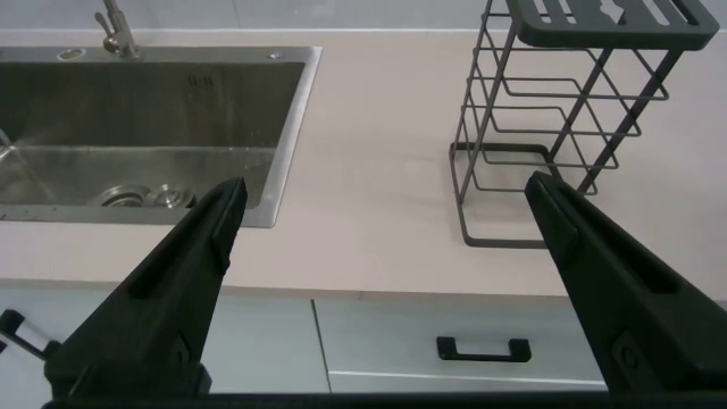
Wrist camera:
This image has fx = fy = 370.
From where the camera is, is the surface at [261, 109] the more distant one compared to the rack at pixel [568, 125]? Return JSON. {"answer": true}
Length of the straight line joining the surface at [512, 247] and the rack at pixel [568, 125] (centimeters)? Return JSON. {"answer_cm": 15.3}
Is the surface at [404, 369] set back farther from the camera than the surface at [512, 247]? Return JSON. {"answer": true}
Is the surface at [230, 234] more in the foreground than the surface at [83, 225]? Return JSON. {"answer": true}
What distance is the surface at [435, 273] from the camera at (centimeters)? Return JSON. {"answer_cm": 31.5}
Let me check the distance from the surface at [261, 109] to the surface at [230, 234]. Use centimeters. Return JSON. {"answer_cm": 59.4}
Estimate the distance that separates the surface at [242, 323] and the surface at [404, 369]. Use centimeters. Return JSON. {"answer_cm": 20.7}
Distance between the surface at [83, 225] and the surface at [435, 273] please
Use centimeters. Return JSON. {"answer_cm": 34.0}
